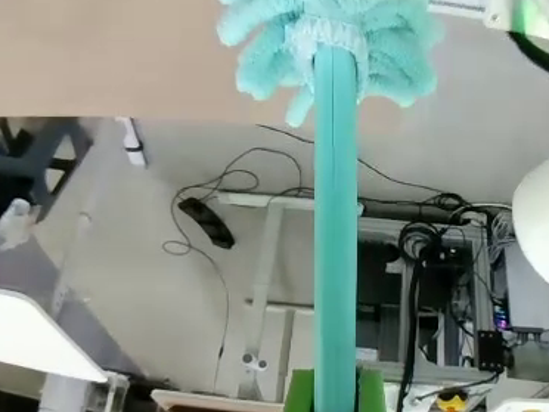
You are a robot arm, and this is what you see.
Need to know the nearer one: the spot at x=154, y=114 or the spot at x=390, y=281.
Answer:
the spot at x=154, y=114
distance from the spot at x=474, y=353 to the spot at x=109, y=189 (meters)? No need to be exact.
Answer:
1.7 meters
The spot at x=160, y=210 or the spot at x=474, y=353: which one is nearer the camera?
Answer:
the spot at x=474, y=353
